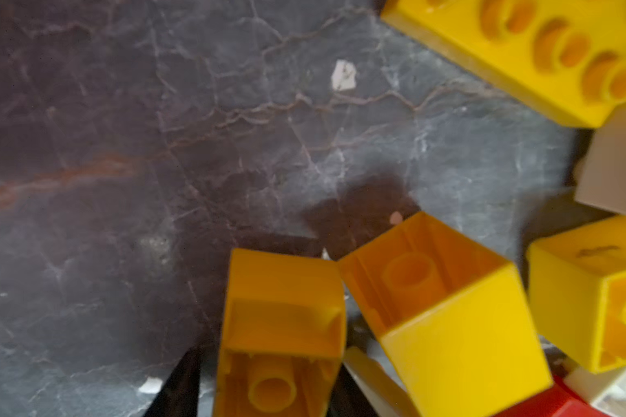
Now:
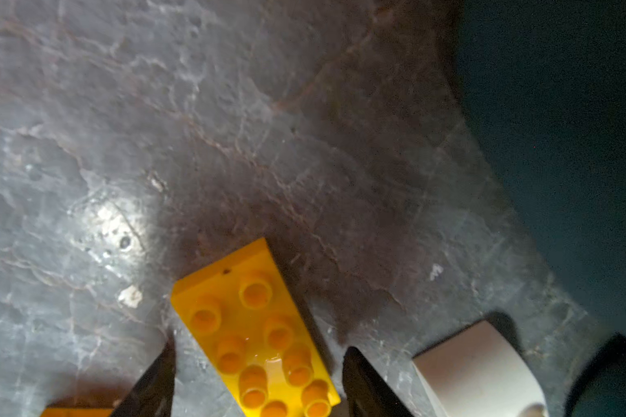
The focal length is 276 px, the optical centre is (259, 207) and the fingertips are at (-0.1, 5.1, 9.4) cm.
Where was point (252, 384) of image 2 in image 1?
[568, 29]
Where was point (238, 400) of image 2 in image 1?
[535, 77]
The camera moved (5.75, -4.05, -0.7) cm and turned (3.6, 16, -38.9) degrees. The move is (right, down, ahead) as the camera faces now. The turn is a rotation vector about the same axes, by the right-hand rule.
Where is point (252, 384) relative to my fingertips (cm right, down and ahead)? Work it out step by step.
Match in image 1: (568, 29)
Lens distortion: small
Without the rotation = (568, 29) rotated by (-3.6, -16, 38.9) degrees = (458, 242)
Parallax in x = 458 - 252 = 206 px
Pixels from centre = 458 - 259 = 199 px
Depth = (focal length · move right - pixels from centre · move ahead) / parallax = (276 · 5.75 - 199 · (-0.7)) / 206 = (1587 - (-139.3)) / 206 = 1726.3 / 206 = 8.4 cm
Right of the camera ≈ -0.2 cm
Down from the camera ≈ 5.1 cm
From the fingertips = (right, down, depth) - fingertips = (-0.2, 5.1, 8.4) - (-0.1, 5.1, 9.4) = (-0.1, 0.0, -1.0) cm
If I closed now, would that point be between the fingertips? yes
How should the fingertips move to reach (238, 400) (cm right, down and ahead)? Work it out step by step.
Match in image 1: (535, 77)
Lens distortion: small
Without the rotation = (535, 77) rotated by (-3.6, -16, 38.9) degrees = (424, 257)
Parallax in x = 424 - 238 = 186 px
Pixels from centre = 424 - 259 = 165 px
Depth = (focal length · move right - pixels from centre · move ahead) / parallax = (276 · 5.75 - 165 · (-0.7)) / 186 = (1587 - (-115.5)) / 186 = 1702.5 / 186 = 9.2 cm
Right of the camera ≈ -0.7 cm
Down from the camera ≈ 6.0 cm
From the fingertips = (right, down, depth) - fingertips = (-0.7, 6.0, 9.2) - (-0.1, 5.1, 9.4) = (-0.6, 0.9, -0.2) cm
If I closed now, would that point be between the fingertips? yes
